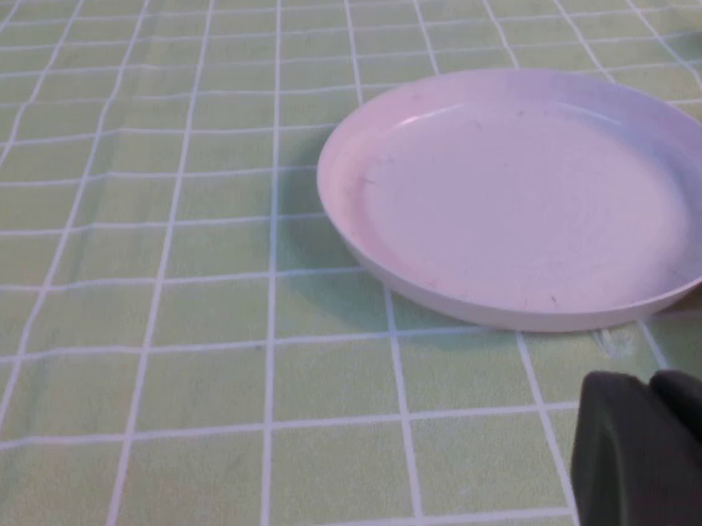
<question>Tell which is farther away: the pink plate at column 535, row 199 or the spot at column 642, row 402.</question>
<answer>Farther: the pink plate at column 535, row 199</answer>
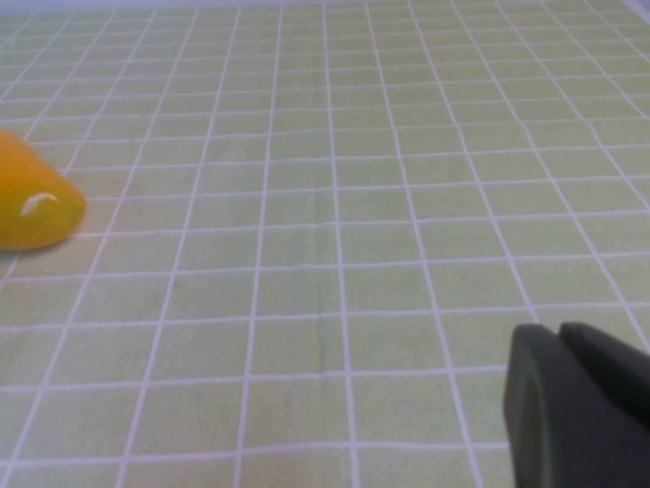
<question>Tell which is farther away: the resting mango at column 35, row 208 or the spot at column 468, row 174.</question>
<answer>Farther: the spot at column 468, row 174</answer>
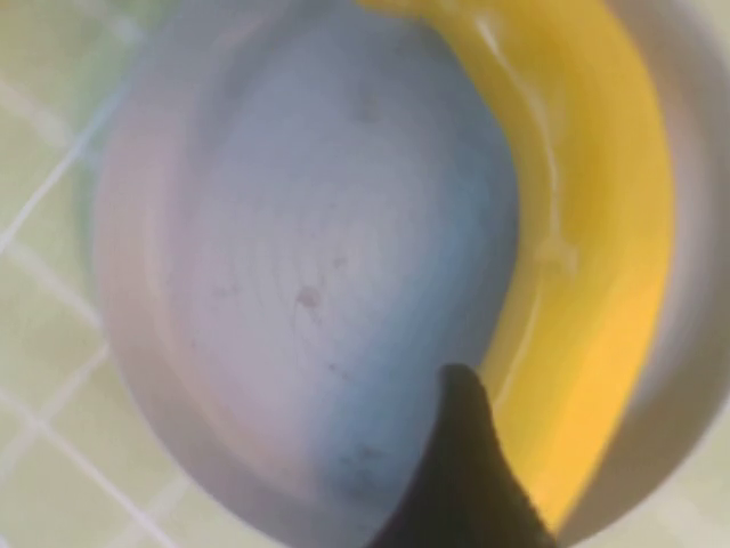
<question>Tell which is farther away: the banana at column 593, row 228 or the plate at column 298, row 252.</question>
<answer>Farther: the plate</answer>
